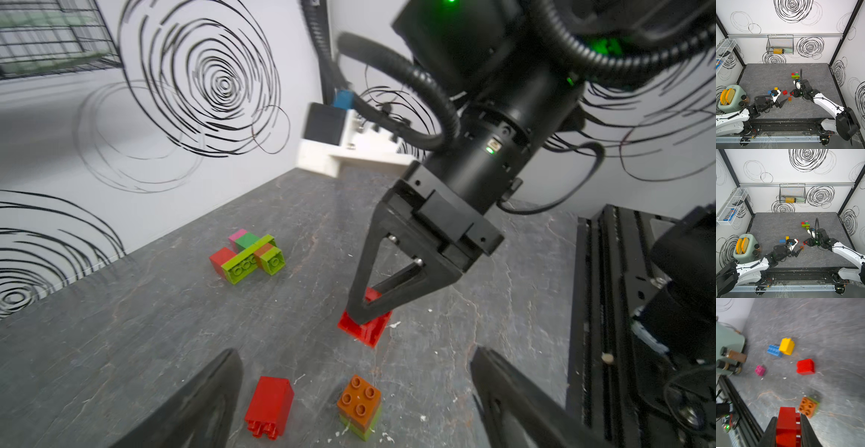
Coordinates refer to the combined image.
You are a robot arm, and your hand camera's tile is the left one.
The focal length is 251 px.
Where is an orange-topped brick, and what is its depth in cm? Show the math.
Pixel: (359, 400)
Edge pixels: (342, 395), (376, 417)
Size in pixels = sqrt((376 - 342)^2 + (417 - 395)^2) = 40 px
True size ≈ 3.7 cm
Distance from the camera = focal length * true size / size in pixels = 251 * 3.7 / 40 = 23.2 cm
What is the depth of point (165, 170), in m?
0.53
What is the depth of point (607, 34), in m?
0.13
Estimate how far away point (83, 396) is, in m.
0.30
